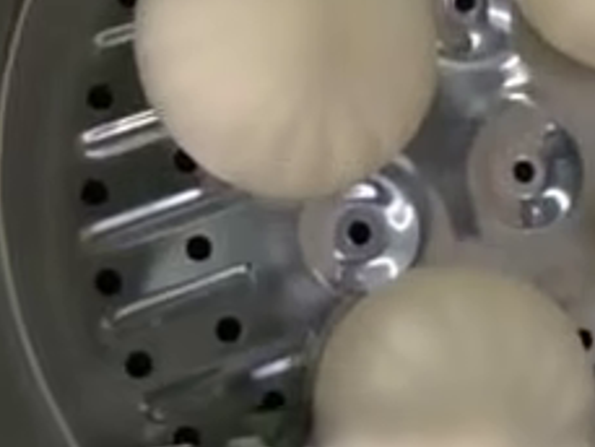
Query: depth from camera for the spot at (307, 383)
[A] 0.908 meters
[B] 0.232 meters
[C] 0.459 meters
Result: [B]
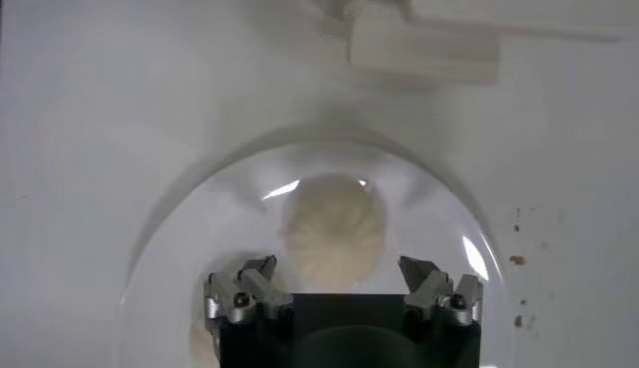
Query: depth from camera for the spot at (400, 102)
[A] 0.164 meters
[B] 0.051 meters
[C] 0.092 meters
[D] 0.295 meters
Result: [D]
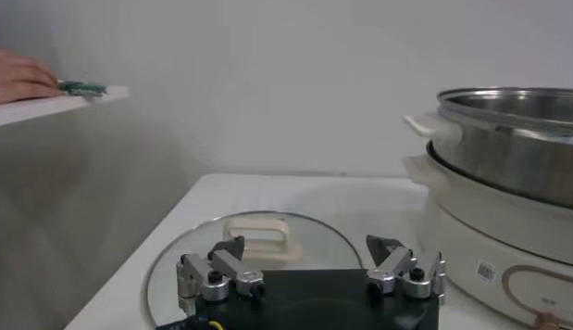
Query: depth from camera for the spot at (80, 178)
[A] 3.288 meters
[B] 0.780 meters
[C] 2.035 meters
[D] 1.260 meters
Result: [B]
